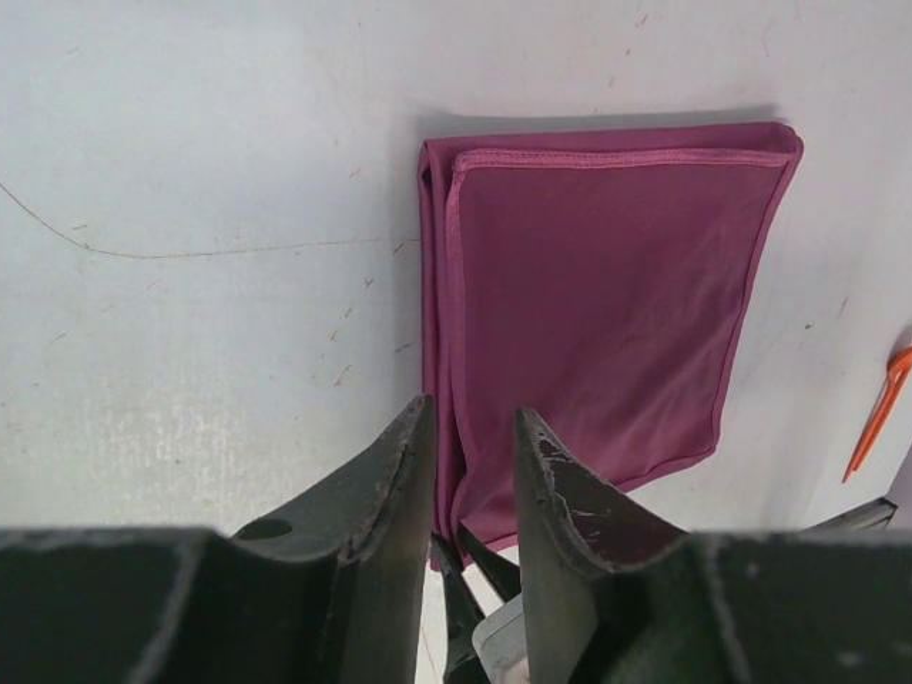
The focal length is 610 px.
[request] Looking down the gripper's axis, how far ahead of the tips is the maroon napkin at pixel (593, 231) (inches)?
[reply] 6.2 in
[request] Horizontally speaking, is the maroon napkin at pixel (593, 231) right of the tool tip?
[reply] Yes
